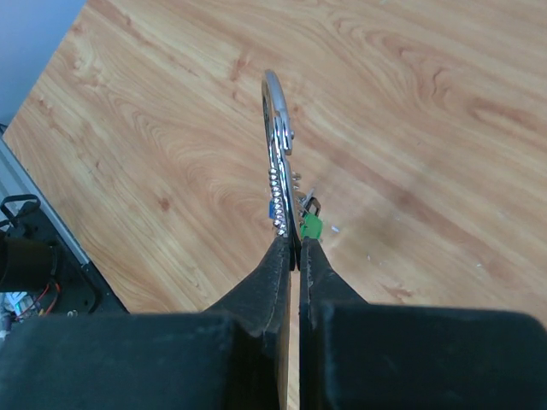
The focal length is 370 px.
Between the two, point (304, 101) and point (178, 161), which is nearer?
point (304, 101)

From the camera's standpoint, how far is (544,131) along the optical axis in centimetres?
25.7

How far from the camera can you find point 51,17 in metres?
0.581

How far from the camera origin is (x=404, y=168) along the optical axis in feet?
0.982

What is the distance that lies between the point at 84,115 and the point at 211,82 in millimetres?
208

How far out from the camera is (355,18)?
13.60 inches

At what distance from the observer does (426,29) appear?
0.312m

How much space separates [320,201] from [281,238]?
194 mm

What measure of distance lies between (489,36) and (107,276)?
0.452 m

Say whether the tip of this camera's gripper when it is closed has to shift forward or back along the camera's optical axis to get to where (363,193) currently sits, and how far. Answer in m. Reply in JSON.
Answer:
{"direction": "forward", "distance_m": 0.162}

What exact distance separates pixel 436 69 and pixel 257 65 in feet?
0.591

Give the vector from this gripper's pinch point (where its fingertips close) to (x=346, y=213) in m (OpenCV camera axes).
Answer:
(0.061, -0.009, 0.166)

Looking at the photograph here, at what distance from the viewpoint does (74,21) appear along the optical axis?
22.03 inches

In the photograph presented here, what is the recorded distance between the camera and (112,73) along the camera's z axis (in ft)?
1.624

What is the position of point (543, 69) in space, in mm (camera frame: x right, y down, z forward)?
(206, -103, 265)

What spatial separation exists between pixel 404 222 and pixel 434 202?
28 millimetres

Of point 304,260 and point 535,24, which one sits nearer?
point 304,260

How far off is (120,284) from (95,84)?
0.274 meters

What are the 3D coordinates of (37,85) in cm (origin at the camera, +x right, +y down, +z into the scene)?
(-35.6, -18.0, 57.0)

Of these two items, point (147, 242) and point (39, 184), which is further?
point (39, 184)

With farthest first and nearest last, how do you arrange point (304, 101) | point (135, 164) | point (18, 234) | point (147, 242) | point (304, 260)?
1. point (18, 234)
2. point (135, 164)
3. point (147, 242)
4. point (304, 101)
5. point (304, 260)

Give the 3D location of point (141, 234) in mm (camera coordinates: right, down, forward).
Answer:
(-147, 33, 420)

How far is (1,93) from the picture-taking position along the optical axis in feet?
1.982

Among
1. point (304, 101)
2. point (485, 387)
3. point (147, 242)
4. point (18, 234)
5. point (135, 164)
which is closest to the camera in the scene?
point (485, 387)

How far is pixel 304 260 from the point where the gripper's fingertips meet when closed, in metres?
0.036

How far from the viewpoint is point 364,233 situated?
1.000 feet

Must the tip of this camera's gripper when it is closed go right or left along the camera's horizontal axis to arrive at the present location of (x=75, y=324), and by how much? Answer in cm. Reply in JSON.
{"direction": "left", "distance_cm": 2.2}
